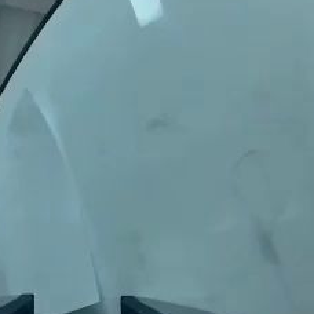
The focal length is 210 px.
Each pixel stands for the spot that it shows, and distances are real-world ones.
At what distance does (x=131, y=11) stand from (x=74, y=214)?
165 mm

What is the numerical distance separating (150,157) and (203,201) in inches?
1.44

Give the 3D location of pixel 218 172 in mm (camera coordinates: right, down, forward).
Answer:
(27, 7, 98)

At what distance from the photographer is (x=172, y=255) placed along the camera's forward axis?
0.311 ft

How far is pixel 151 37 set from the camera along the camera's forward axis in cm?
14.1

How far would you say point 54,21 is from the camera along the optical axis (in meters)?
0.236

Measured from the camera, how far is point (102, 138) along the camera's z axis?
0.451 feet

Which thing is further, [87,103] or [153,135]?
[87,103]

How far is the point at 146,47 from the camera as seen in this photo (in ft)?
0.463

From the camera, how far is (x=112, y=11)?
17.4 cm

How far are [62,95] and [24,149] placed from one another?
0.238 feet

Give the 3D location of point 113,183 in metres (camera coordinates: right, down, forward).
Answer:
(-0.025, 0.016, 0.122)

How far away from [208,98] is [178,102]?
0.053ft

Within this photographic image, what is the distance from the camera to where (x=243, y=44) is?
0.360 ft

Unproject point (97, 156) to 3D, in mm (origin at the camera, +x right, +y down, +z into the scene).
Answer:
(-39, -1, 135)

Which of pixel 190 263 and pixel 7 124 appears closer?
pixel 190 263

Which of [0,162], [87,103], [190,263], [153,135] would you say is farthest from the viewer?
[0,162]

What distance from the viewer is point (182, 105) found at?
117mm

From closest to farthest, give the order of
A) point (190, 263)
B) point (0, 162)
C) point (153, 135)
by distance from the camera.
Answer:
1. point (190, 263)
2. point (153, 135)
3. point (0, 162)

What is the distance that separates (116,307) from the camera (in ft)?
0.313

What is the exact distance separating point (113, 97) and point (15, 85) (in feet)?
0.664

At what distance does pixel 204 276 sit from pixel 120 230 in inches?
1.97
